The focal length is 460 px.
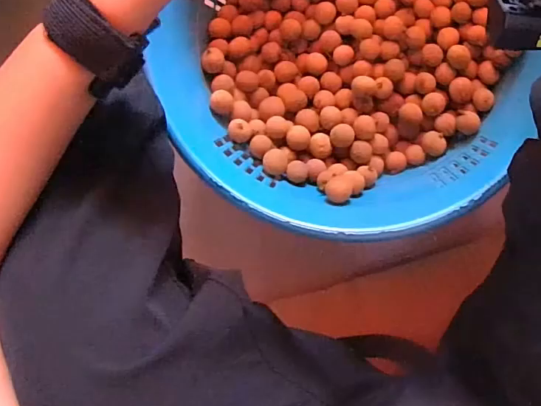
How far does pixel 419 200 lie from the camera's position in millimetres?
363

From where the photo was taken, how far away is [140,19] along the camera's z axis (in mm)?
187

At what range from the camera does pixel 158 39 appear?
1.213 feet

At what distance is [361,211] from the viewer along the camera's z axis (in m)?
0.371

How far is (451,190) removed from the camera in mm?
355

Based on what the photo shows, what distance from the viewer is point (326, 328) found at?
1.624 feet

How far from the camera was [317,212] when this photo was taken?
377mm

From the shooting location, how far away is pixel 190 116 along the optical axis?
15.17 inches

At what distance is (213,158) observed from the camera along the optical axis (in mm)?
379
